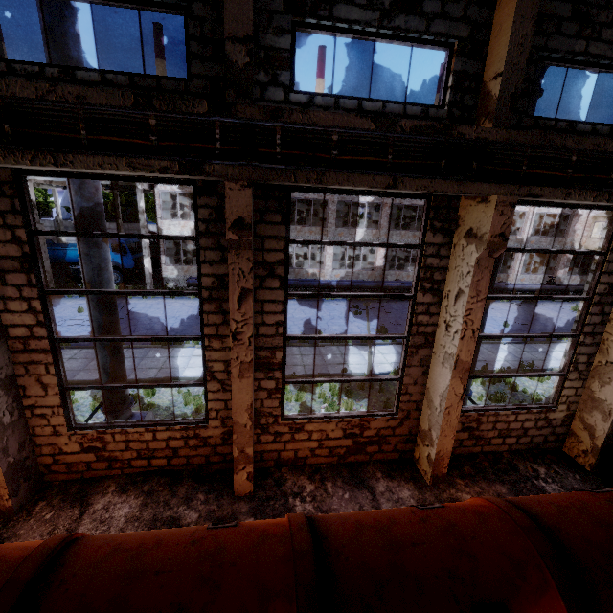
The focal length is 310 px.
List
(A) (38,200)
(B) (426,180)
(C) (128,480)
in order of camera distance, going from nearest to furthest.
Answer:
(B) (426,180) → (C) (128,480) → (A) (38,200)

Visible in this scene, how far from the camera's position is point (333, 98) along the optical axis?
534 centimetres

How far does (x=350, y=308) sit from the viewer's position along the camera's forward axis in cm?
2217

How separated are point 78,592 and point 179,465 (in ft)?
13.3

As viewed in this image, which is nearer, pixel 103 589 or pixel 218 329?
pixel 103 589

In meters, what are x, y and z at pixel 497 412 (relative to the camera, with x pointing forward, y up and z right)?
(7.95, -2.74, 4.96)

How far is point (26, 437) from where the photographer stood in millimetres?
6289

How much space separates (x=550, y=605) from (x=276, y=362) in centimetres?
516

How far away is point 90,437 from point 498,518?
7687mm

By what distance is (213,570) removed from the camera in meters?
3.43

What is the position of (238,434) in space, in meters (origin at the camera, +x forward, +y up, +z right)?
(6.16, -2.57, -1.36)

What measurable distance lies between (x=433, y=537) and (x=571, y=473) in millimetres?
6616

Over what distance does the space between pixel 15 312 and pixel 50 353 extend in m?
0.95

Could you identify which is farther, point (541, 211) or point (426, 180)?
point (541, 211)

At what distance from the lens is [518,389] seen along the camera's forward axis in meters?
12.2

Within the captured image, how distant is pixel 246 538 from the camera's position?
12.5ft

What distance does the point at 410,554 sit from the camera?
3.70 metres

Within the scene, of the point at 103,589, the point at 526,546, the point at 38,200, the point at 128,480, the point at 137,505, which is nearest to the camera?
the point at 103,589

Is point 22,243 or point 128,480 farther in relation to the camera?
point 128,480

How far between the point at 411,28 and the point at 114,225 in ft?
168

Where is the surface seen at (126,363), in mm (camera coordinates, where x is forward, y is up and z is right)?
(13016, -2420, -7626)

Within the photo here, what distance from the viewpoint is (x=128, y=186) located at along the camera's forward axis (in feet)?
94.4

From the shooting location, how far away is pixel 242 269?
205 inches
